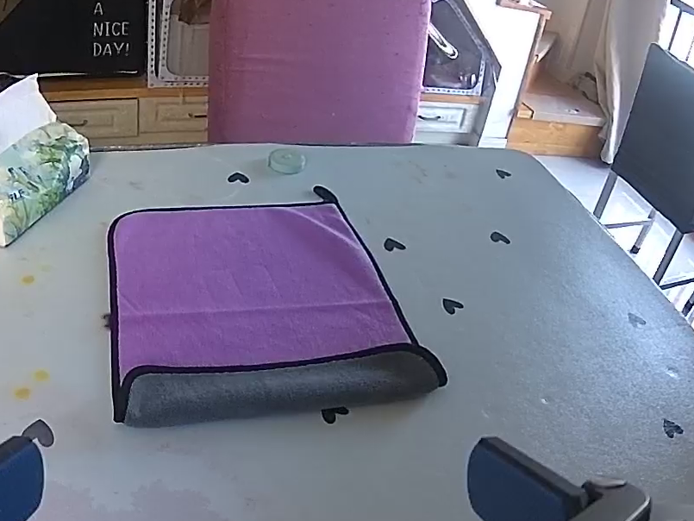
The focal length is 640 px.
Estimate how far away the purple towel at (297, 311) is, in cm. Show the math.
Physical span ~ 29.3 cm
Edge pixels: (112, 319), (398, 307)
Span in pixels = sqrt((398 - 112)**2 + (319 - 307)**2) = 286 px
Distance = focal length * physical span / span in pixels = 640 * 29.3 / 286 = 65.6 cm
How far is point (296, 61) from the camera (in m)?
2.003
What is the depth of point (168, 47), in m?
2.145
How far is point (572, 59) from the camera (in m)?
2.936
